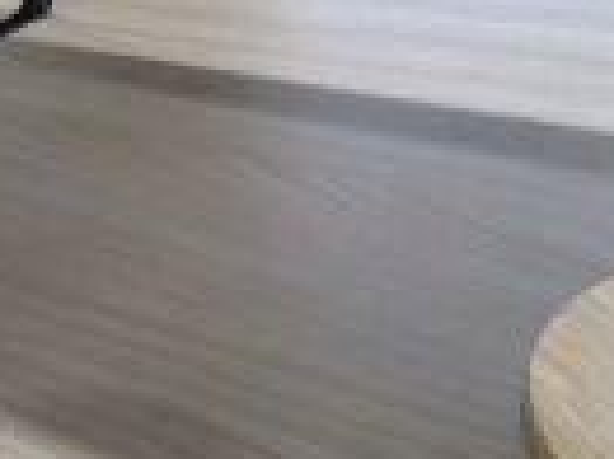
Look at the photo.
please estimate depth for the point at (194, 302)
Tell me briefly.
Somewhere near 29.1 cm.

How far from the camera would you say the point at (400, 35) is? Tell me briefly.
Close to 47.5 cm.

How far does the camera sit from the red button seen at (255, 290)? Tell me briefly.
This image doesn't seem to have a red button in it.

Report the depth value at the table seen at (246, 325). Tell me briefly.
The depth is 28.1 cm.

